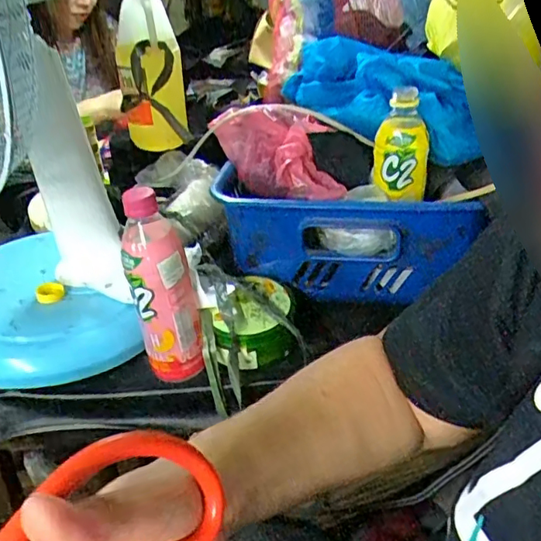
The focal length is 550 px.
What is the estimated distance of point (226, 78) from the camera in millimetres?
1596

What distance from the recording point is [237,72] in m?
1.689

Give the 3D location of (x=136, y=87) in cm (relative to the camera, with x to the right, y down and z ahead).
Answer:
(-18.8, -25.6, 76.6)

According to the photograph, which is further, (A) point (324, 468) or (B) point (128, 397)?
(B) point (128, 397)

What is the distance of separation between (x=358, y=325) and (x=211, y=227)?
243mm

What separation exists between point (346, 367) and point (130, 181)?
0.564 meters

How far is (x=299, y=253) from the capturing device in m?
0.611

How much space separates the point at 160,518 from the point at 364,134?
537mm

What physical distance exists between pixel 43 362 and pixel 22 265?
0.191 m

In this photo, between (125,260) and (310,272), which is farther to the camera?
(310,272)

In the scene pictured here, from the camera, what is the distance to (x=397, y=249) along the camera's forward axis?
581 mm

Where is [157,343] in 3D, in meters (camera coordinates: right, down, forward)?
(-0.115, 0.075, 0.557)

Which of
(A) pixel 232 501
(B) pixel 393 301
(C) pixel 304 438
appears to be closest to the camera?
(A) pixel 232 501

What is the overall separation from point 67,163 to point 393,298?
1.276 ft

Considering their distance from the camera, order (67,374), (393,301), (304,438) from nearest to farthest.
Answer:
(304,438), (67,374), (393,301)

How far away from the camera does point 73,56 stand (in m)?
1.347

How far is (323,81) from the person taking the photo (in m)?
0.709

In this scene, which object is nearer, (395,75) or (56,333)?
(56,333)

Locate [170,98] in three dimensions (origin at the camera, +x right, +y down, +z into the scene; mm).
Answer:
(-147, -254, 808)

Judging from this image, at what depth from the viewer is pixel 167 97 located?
0.793 metres

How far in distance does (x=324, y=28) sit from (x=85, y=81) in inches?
37.22

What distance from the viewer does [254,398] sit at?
1.897 feet
